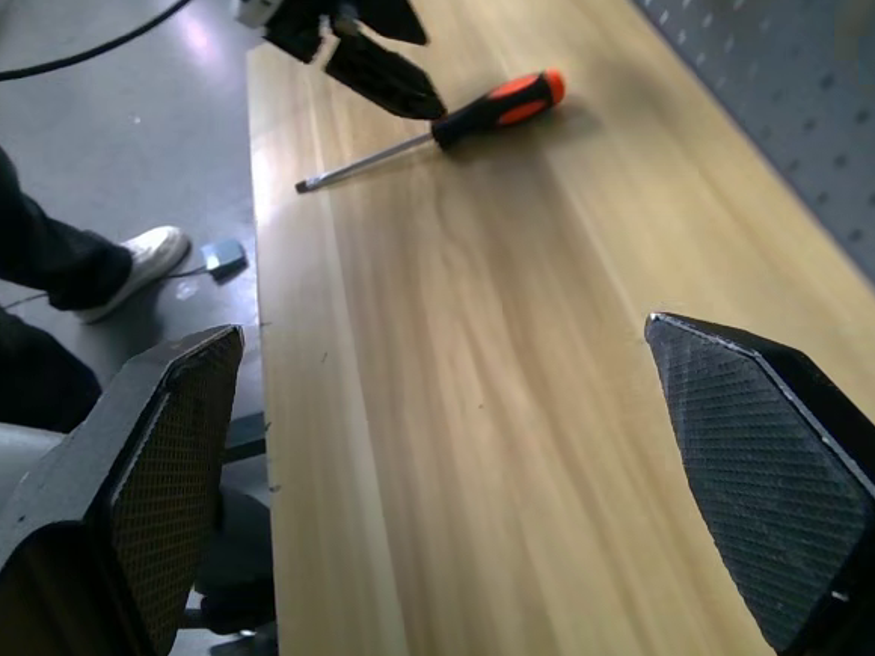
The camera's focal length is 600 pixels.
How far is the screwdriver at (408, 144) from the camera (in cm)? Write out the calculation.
Real span ≈ 18.0 cm
Edges: (296, 189), (562, 83)
Span in the image = √((562 − 296)² + (189 − 83)²) = 286 px
Distance = focal length × real span / span in the image = 600 × 18.0 / 286 = 37.8 cm
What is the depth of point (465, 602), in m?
0.235
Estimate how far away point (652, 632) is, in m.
0.213
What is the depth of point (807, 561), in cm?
6.4
